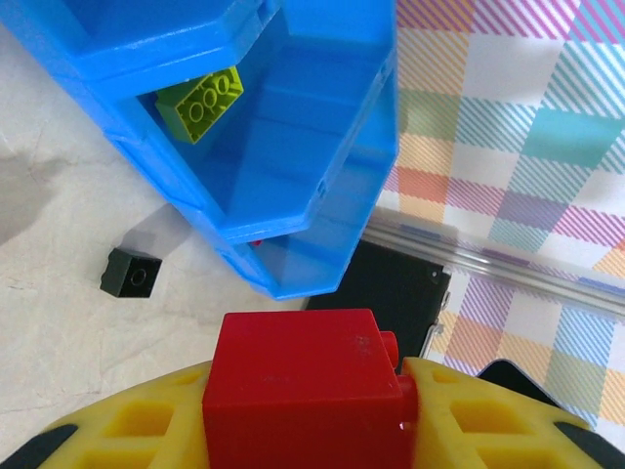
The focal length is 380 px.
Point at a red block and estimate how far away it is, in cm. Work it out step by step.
Location: (305, 393)
Edges: (206, 389), (415, 389)
Span in the image = 415 - 206 = 209 px
Actual span: about 4.0 cm
Distance from the camera = focal length * actual span / span in the image = 380 * 4.0 / 209 = 7.3 cm
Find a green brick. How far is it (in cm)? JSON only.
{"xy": [189, 106], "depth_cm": 25.4}
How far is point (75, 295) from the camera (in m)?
0.262
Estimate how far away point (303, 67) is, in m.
0.369
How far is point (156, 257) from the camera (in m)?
0.321
